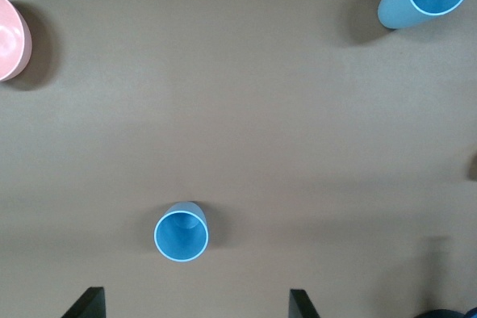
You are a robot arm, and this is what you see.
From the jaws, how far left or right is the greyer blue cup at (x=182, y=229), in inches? Roughly 2.1 inches to the left for the greyer blue cup at (x=182, y=229).
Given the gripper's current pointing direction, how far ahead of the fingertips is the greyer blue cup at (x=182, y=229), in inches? 15.2 inches or so.
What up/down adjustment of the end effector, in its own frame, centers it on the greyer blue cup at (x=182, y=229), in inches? The up/down offset of the greyer blue cup at (x=182, y=229) from the tool axis, in the gripper's frame, is 2.7 inches down.
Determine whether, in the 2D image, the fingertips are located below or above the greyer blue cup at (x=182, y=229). The fingertips appear below the greyer blue cup at (x=182, y=229) in the 2D image.
